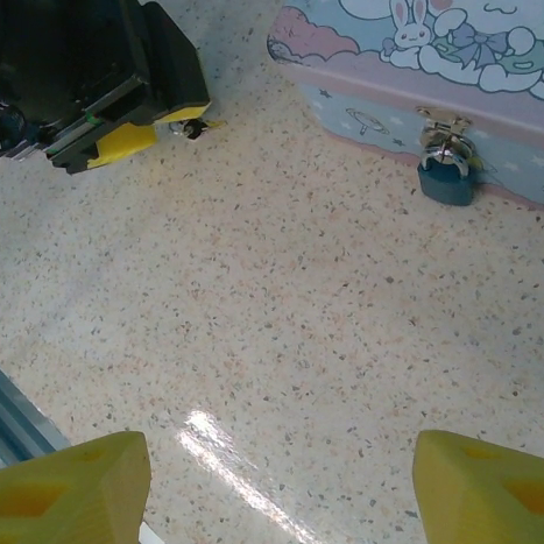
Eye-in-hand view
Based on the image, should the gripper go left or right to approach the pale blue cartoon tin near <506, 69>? Right.
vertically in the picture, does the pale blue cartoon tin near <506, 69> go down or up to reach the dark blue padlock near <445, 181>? Down.
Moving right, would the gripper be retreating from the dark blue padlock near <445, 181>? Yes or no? No.
